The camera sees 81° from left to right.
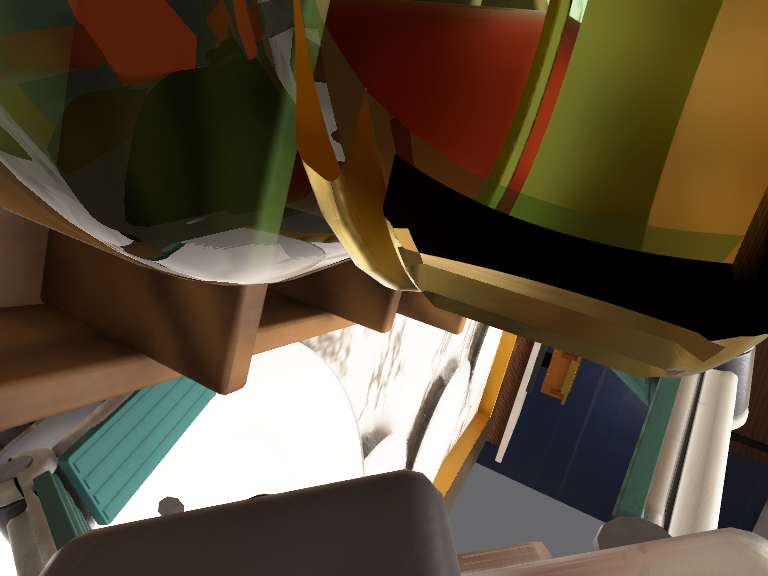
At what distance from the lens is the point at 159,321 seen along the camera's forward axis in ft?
0.338

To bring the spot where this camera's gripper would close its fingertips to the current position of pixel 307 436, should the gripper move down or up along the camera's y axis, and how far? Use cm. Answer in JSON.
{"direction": "down", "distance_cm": 7.1}

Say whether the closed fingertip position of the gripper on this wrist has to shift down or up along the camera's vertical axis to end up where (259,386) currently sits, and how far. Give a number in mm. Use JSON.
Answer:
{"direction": "down", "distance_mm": 34}

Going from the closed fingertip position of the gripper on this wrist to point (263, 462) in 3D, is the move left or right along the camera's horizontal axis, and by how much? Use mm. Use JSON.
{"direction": "left", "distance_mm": 59}

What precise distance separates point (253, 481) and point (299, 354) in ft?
0.229

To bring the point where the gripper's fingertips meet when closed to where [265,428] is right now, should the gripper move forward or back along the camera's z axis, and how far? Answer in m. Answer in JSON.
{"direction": "forward", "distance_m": 0.065}

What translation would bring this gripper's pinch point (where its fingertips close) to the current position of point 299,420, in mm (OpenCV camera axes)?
(-41, 59, 79)

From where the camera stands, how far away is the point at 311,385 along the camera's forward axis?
256 millimetres

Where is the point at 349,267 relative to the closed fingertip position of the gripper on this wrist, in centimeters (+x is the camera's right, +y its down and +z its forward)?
(-0.8, -2.2, 0.7)

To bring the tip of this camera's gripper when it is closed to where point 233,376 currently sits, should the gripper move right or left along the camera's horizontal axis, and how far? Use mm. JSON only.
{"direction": "left", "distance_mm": 26}

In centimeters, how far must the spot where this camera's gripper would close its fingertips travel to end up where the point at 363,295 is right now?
1.3

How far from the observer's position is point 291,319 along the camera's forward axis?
16.5cm

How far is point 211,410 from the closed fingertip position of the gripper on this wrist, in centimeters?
8.2

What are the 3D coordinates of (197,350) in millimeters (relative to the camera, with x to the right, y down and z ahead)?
(-41, 14, 99)

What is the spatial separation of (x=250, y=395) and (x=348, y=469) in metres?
0.113

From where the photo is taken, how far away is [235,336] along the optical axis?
3.74 inches

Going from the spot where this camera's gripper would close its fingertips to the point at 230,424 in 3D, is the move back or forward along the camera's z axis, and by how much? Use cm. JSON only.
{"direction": "forward", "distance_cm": 4.3}

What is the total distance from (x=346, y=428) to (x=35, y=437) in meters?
0.182

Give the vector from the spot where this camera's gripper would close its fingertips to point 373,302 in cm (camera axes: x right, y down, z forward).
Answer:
(0.2, -0.9, 0.4)

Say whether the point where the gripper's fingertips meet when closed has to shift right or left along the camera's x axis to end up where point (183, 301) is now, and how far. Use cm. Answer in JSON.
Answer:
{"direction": "left", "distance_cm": 3.8}
